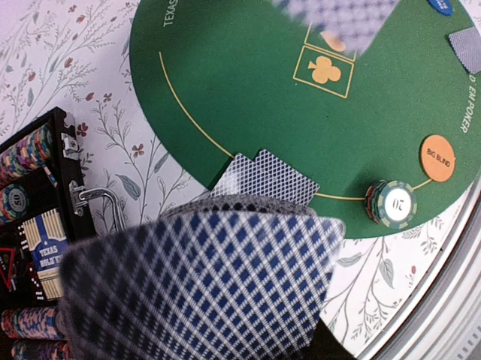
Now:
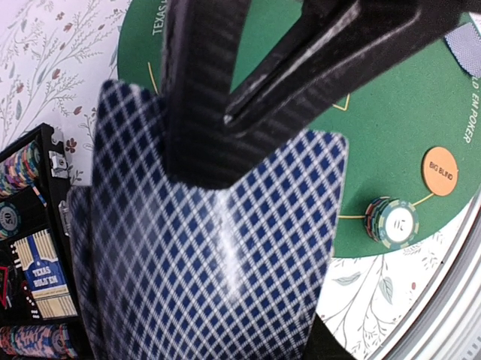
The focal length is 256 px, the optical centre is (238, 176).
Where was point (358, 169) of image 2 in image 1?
[358, 153]
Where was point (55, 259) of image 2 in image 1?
[64, 237]
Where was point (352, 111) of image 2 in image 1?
[352, 99]
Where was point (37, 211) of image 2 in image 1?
[46, 192]
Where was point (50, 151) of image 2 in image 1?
[62, 133]
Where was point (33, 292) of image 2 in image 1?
[39, 273]
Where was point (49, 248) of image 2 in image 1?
[57, 227]
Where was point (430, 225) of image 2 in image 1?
[428, 210]
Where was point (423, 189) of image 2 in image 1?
[421, 174]
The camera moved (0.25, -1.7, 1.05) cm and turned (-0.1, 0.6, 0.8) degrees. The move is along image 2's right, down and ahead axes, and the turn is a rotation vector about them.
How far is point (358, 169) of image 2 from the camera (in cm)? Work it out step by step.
In image 1: (358, 153)
Lens distortion: too large to triangulate
Depth by eye ≈ 20.9 cm
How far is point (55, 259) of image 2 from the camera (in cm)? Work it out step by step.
In image 1: (64, 237)
Lens distortion: too large to triangulate
Depth by eye ≈ 19.3 cm
